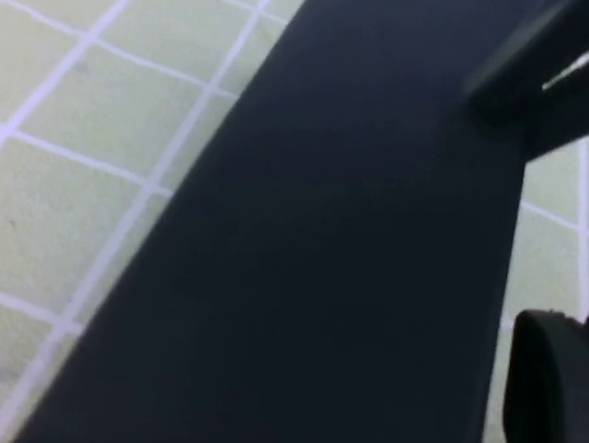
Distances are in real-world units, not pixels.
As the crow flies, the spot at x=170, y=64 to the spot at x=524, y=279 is twelve centimetres.
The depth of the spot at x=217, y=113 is twenty-three centimetres.
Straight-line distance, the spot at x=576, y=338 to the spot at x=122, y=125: fifteen centimetres.
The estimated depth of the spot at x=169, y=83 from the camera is twenty-three centimetres.
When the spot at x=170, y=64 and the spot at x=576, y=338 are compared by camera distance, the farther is the spot at x=170, y=64.
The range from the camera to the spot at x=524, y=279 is twenty-one centimetres.
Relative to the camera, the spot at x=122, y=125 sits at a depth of twenty-one centimetres.
